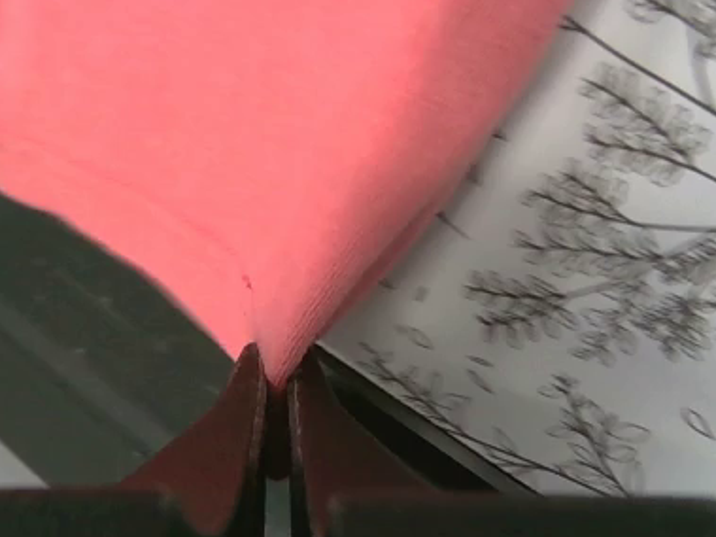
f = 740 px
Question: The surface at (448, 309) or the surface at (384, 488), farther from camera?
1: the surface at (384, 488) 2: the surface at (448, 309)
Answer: 2: the surface at (448, 309)

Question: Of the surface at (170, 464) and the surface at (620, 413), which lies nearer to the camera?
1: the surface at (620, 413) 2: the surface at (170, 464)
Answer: 2: the surface at (170, 464)

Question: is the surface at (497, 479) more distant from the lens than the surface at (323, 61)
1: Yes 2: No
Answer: 1: Yes

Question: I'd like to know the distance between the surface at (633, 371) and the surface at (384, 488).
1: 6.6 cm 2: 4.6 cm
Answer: 1: 6.6 cm

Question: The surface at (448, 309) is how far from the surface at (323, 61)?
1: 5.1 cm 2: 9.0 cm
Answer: 1: 5.1 cm

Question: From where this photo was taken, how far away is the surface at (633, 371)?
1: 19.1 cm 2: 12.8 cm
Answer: 2: 12.8 cm

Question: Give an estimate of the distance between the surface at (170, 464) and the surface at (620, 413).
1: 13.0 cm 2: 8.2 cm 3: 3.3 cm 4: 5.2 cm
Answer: 2: 8.2 cm

